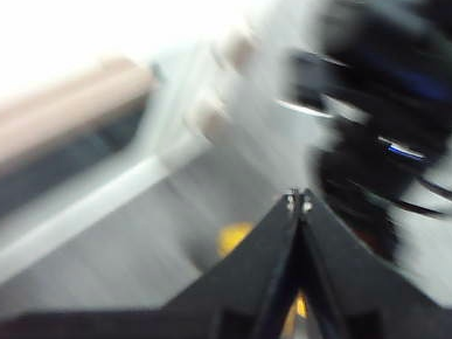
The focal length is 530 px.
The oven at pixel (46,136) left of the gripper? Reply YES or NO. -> YES
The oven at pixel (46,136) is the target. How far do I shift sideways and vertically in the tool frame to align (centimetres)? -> left: 10.8 and down: 2.3
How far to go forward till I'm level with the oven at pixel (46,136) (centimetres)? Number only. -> 10.2
